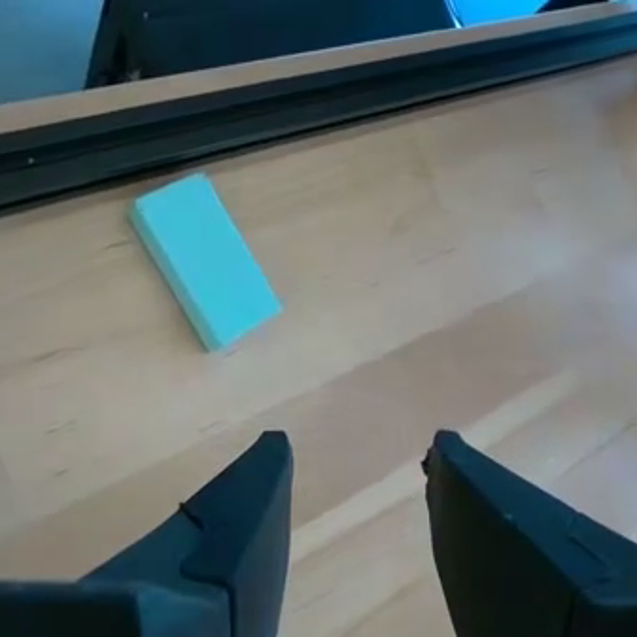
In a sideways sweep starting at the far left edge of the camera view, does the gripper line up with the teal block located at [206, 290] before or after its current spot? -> before
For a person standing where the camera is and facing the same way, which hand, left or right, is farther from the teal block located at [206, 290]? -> right
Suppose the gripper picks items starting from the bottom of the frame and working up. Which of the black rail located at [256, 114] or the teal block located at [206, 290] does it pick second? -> the black rail
